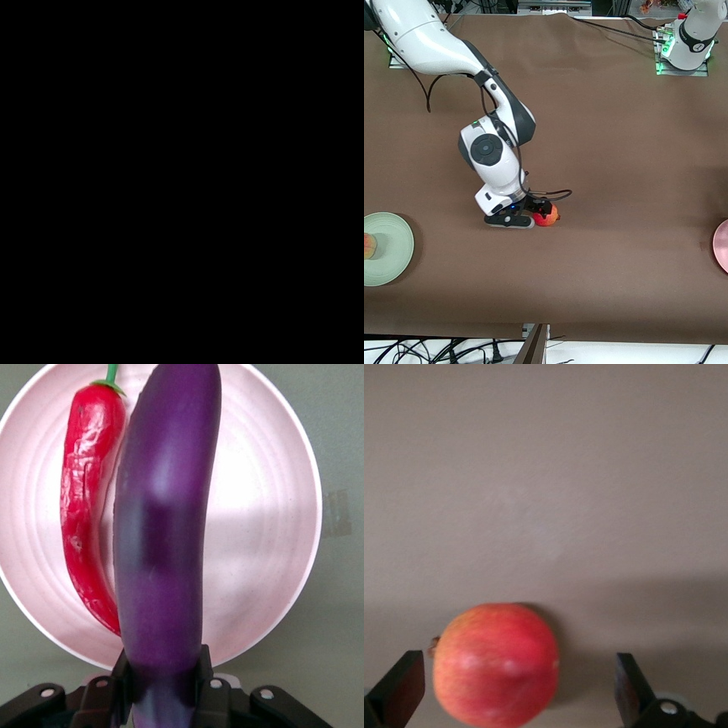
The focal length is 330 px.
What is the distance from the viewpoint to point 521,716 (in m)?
0.184

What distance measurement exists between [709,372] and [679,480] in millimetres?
76

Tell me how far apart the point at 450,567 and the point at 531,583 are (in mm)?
68

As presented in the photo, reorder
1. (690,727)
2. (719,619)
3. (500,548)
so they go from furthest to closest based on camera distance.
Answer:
(500,548)
(719,619)
(690,727)

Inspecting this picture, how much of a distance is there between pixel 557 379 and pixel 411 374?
126mm

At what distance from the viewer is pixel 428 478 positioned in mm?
263

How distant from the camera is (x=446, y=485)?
26.0cm

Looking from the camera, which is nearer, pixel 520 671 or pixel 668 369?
pixel 520 671

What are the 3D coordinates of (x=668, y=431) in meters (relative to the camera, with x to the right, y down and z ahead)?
(0.085, -0.079, 0.224)

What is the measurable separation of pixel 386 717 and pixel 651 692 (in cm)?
9.5

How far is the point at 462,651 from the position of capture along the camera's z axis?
182 millimetres

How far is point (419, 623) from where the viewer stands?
26.3 cm

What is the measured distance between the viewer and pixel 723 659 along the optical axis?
215mm

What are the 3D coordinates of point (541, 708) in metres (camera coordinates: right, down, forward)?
(-0.003, 0.096, 0.193)

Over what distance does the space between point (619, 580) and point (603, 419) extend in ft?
0.380

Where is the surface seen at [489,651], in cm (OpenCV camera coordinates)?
(-3.1, 5.8, 18.0)

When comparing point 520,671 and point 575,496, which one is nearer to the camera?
point 520,671

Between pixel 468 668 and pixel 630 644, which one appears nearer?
pixel 468 668

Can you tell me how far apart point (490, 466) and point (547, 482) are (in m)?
0.048

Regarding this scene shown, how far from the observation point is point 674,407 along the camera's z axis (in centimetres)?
22.3

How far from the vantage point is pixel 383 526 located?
272 millimetres

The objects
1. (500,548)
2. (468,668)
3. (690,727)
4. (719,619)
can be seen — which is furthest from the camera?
(500,548)

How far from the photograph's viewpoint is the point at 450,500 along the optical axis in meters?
0.259
